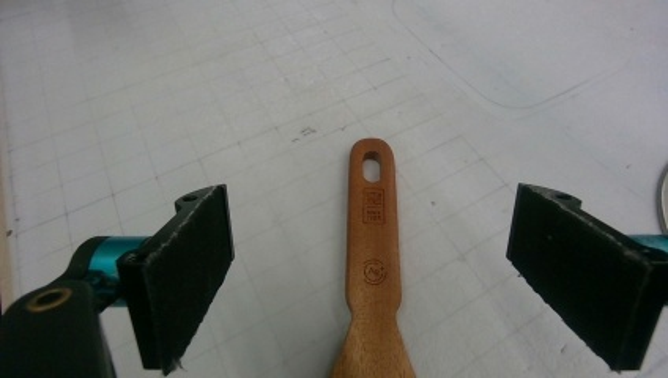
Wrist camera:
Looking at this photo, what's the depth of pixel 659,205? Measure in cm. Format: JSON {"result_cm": 18.3}
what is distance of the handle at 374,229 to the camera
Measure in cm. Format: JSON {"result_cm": 16.5}
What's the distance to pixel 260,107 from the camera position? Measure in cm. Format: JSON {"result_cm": 21.6}
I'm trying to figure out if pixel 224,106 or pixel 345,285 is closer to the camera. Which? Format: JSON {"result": "pixel 345,285"}
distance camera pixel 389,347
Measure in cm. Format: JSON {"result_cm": 13.9}
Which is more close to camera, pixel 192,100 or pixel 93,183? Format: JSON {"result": "pixel 93,183"}
